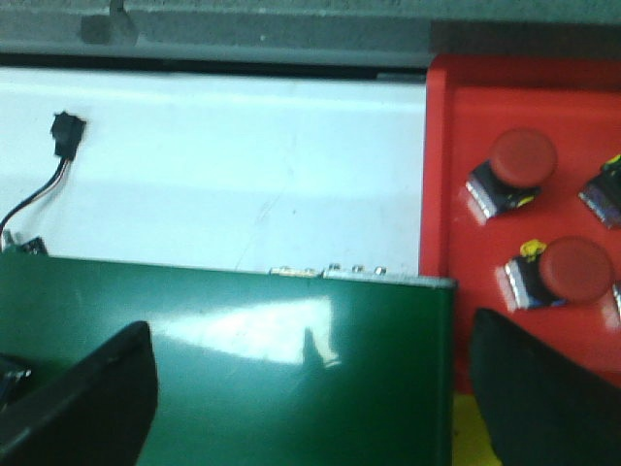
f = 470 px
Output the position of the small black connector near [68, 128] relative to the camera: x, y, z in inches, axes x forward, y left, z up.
(15.8, 8.1, 3.1)
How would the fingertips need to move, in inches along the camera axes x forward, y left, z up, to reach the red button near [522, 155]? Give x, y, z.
(6.6, -4.9, 2.8)
